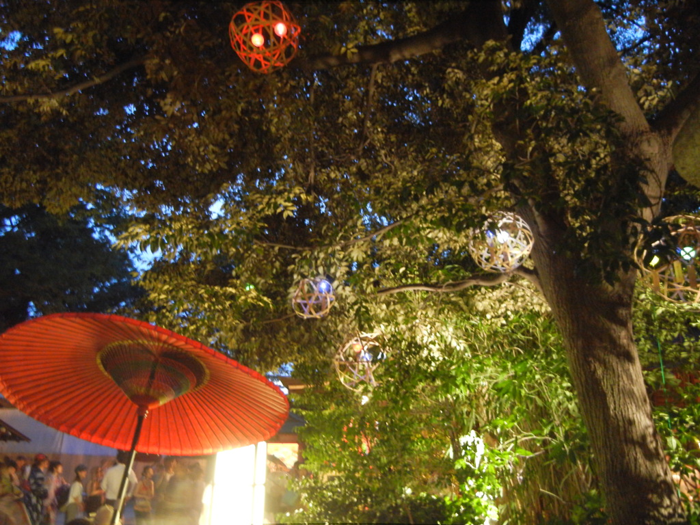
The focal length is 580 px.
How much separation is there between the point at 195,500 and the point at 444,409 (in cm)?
366

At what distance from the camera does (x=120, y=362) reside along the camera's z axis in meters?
2.10

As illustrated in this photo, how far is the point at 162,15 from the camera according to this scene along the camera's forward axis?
4293 millimetres

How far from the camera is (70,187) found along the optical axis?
6.04 m

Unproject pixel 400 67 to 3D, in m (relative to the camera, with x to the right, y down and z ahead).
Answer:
(0.52, -2.00, 5.93)

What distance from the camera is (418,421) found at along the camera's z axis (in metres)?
5.59

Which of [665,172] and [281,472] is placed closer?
[665,172]

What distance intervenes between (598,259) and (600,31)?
164 cm

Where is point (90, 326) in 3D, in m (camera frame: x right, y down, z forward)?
(-0.90, 0.22, 2.00)

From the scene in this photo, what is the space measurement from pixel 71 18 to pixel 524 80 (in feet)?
13.3

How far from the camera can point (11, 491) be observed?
654 centimetres

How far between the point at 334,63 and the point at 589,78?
183cm

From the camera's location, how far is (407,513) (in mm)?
4301

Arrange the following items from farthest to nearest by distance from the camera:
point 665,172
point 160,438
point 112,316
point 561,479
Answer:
point 561,479 → point 665,172 → point 160,438 → point 112,316

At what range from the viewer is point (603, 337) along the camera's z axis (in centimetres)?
329

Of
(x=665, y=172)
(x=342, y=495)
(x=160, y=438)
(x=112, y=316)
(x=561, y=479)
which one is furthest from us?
(x=342, y=495)

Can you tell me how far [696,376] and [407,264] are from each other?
8.53ft

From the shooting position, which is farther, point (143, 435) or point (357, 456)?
point (357, 456)

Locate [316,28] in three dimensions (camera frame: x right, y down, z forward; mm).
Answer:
(-289, -1999, 4938)

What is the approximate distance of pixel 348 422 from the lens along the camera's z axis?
241 inches

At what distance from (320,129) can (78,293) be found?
34.1 feet

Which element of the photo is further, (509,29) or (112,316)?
(509,29)

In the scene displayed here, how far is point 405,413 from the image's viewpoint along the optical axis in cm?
514
